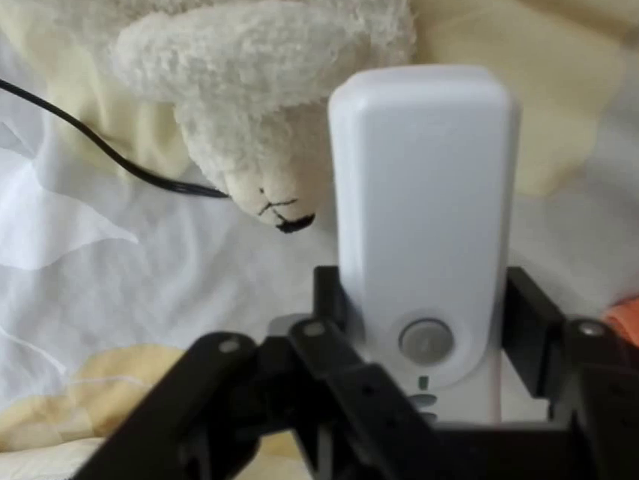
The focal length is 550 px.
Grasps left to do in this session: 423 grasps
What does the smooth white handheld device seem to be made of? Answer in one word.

Plastic

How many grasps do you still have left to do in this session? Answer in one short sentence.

I have 423 grasps left to do.

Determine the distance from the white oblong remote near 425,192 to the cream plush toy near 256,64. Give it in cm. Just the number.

6.1

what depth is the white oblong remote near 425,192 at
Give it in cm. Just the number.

13.0

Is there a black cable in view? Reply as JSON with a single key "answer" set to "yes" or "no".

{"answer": "yes"}

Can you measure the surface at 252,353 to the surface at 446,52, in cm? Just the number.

13.7

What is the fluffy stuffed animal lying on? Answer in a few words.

On the patterned fabric

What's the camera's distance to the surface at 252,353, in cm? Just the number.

11.6

